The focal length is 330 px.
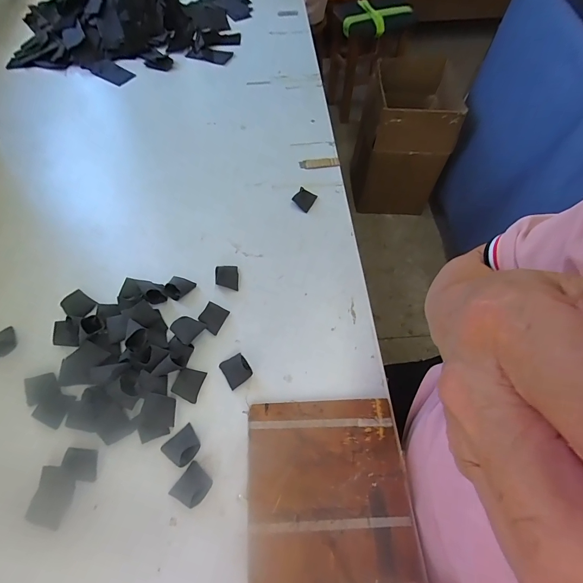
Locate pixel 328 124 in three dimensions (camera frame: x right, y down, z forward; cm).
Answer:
(7.8, -35.3, 73.3)

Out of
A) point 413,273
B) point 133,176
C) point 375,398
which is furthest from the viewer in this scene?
point 413,273

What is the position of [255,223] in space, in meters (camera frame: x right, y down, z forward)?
(-0.063, -0.117, 0.591)

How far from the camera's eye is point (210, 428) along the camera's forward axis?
413mm

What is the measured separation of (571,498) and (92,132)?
902 mm

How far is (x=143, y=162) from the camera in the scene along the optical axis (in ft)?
2.254

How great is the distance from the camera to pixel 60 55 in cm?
85.0

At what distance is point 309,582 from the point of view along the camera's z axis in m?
0.329

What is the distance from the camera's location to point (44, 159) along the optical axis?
2.254 feet

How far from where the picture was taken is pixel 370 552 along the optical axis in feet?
1.124

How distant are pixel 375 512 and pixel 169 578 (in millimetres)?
237

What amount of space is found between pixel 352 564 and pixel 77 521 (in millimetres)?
313

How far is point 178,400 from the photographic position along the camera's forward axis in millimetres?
424

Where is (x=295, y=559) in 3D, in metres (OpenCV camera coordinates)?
(0.004, 0.287, 0.339)

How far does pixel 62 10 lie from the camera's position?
3.014 ft

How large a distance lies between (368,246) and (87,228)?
1.242 m

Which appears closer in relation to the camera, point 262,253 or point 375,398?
point 375,398

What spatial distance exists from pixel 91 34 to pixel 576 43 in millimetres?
1244

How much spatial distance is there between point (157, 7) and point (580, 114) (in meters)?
1.200

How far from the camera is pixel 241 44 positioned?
909mm

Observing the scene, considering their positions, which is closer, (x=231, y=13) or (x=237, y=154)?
(x=237, y=154)

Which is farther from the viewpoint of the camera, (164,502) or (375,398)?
(375,398)

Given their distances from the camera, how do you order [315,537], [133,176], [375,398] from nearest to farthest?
[315,537]
[375,398]
[133,176]
